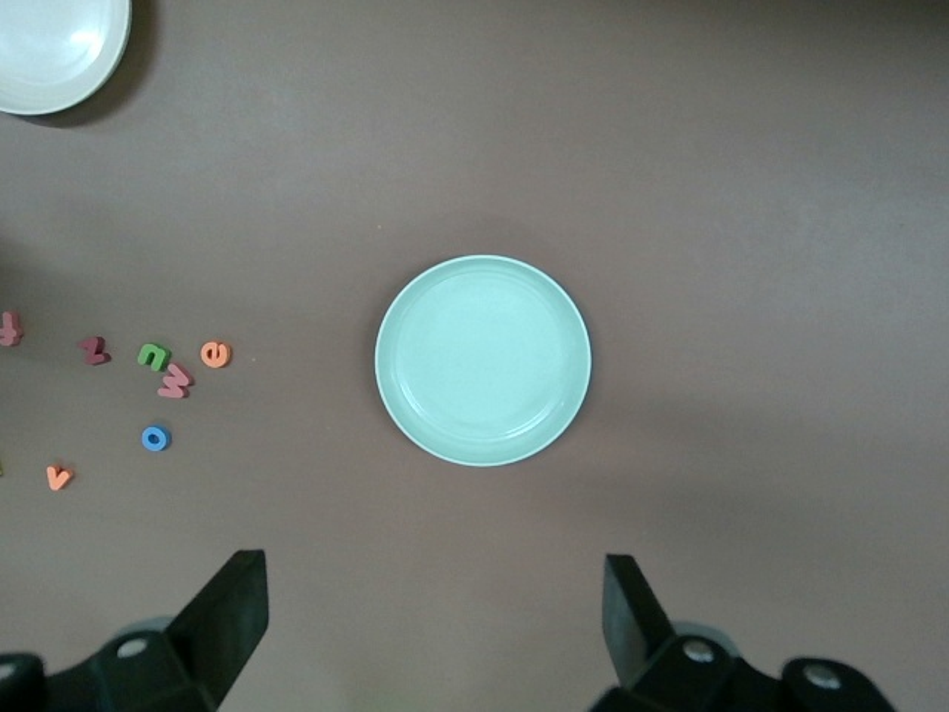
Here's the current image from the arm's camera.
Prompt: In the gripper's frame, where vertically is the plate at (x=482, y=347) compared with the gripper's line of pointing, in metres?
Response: up 0.025m

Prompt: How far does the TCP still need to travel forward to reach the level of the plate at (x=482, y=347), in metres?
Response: 0.387m

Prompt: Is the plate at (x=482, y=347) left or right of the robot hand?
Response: right

